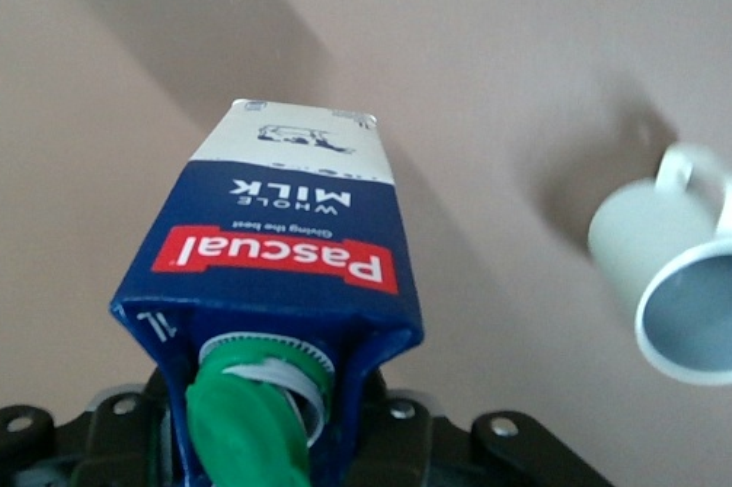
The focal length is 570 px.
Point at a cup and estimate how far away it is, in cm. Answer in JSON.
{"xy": [677, 250], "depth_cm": 29.0}
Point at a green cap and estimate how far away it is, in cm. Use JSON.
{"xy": [243, 425], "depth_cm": 10.4}
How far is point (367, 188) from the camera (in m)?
0.165
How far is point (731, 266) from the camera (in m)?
0.341
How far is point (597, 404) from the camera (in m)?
0.428
